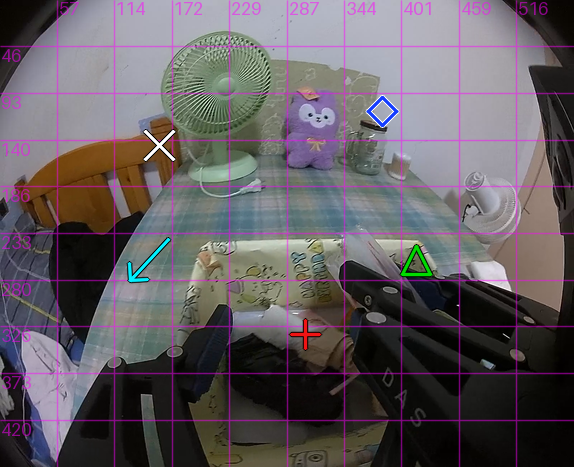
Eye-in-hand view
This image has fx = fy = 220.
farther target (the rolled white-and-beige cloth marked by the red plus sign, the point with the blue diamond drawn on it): The point with the blue diamond drawn on it
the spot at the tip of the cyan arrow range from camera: 25 centimeters
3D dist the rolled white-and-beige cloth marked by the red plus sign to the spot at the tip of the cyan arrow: 25 centimeters
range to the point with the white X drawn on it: 48 centimeters
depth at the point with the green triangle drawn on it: 18 centimeters
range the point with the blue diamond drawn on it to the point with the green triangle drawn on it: 57 centimeters
